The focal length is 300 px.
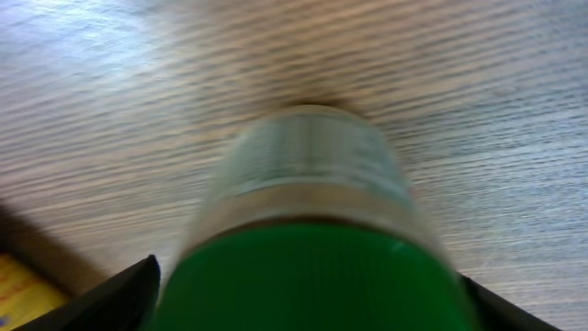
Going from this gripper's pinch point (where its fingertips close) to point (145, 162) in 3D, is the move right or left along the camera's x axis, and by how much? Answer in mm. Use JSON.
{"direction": "left", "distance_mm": 59}

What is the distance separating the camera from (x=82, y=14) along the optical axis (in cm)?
9.3

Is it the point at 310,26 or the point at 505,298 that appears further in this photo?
the point at 505,298

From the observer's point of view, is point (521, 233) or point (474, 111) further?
point (521, 233)

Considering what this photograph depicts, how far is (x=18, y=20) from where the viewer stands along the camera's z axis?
0.095 metres

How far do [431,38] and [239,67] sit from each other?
0.062 m

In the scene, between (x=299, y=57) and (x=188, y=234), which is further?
(x=188, y=234)

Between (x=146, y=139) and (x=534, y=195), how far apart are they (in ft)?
0.513

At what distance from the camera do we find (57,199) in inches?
5.22

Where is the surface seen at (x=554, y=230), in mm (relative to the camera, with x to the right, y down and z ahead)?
(115, 29, 128)

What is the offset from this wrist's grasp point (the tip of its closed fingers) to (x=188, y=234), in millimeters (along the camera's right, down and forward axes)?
(-48, -2, 45)

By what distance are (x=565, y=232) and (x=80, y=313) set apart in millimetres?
176

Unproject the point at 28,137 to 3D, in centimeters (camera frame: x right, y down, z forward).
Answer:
(-10.4, -1.1, 11.7)

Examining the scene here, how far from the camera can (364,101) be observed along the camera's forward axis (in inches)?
4.06

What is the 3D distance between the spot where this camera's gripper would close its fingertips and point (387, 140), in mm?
59

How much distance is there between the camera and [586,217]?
12.4 cm

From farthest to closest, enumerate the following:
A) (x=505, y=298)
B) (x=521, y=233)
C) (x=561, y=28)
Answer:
(x=505, y=298)
(x=521, y=233)
(x=561, y=28)

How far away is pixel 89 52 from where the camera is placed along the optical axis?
9.9 centimetres

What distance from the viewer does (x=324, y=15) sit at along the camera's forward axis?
0.296 feet

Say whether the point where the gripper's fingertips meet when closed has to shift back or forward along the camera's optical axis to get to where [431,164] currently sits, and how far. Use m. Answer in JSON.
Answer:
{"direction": "forward", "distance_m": 0.020}

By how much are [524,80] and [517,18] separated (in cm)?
2.0

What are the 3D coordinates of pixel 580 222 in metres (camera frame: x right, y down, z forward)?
(0.123, 0.025, 0.126)

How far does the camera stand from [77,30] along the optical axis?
0.096 m

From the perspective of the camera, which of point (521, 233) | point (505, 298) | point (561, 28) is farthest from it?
point (505, 298)

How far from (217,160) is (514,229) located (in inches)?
5.15

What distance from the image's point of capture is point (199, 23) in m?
0.093

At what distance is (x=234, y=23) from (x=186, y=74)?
24mm
